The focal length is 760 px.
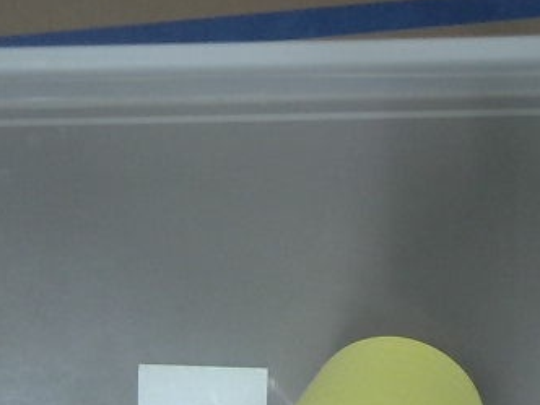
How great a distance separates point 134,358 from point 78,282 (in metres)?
0.033

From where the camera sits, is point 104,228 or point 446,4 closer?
point 446,4

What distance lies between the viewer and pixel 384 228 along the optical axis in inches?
10.12

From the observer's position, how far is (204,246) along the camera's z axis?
10.41 inches

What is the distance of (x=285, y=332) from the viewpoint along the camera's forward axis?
10.44 inches

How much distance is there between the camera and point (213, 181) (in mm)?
261

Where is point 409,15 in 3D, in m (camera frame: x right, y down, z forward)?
(0.047, -0.063, 0.248)

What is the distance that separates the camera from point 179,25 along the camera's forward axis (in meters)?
0.257

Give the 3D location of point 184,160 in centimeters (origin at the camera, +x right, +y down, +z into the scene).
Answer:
(-2.9, -1.5, 26.1)

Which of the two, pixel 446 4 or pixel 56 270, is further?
pixel 56 270

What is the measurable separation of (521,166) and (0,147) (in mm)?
178

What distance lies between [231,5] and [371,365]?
0.126 metres

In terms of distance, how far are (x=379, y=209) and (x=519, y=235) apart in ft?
0.158

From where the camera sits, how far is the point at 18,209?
269 mm

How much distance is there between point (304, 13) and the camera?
0.252 metres

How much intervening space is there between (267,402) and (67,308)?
7.7 cm

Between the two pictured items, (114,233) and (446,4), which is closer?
(446,4)

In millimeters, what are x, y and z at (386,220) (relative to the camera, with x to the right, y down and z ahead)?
(40, 6, 257)

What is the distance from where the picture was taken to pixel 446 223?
0.836 feet

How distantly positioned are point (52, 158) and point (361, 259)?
111 mm

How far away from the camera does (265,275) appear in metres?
0.263
